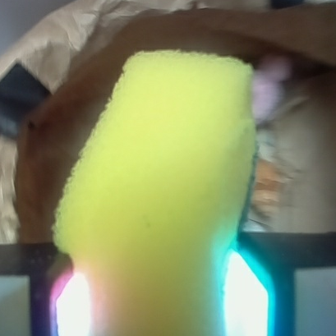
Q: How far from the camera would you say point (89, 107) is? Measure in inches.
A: Roughly 9.5 in from the viewpoint.
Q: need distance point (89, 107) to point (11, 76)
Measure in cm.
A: I'd say 10.6 cm.
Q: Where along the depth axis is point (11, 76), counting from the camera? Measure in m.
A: Around 0.137 m.
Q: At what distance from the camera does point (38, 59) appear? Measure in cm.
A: Close to 14.7 cm.
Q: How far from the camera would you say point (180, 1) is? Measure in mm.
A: 167 mm, roughly.
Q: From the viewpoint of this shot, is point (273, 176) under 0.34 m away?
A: Yes
